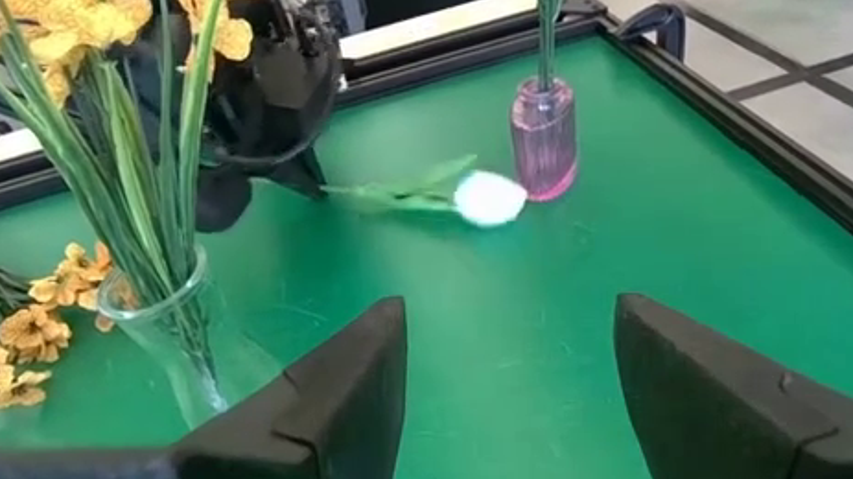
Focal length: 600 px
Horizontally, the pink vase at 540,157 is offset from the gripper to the right.
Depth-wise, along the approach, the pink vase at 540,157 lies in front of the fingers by 33.4 cm.
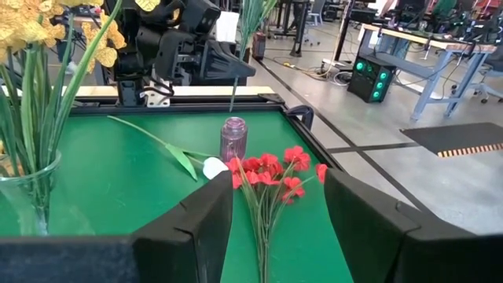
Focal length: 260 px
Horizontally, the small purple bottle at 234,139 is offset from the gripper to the left.
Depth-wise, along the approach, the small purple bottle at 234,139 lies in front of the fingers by 30.0 cm.
